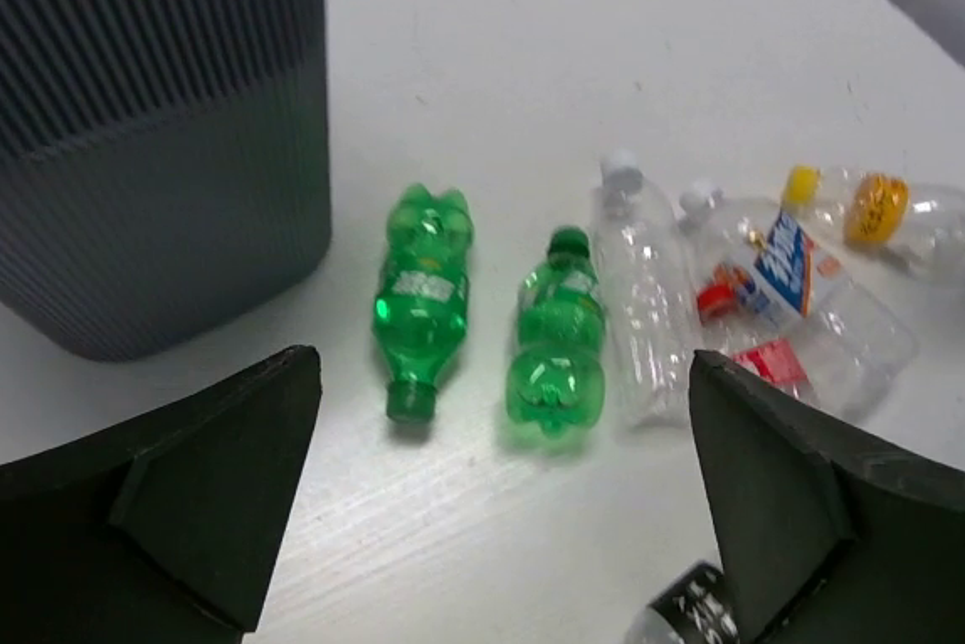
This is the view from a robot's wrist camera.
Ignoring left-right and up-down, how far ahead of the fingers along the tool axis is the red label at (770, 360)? 156 mm
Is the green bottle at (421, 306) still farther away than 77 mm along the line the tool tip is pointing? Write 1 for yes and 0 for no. 1
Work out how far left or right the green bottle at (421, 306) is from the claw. Left: 60 mm
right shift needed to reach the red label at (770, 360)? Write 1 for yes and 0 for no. 1
